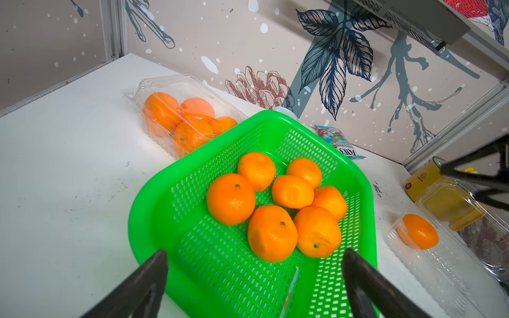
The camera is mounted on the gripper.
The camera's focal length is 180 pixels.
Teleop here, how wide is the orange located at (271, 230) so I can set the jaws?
about 7.2 cm
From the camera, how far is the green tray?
about 23.4 cm
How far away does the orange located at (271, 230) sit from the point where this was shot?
about 24.7 cm
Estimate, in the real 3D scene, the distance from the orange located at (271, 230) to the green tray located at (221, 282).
about 8.9 cm
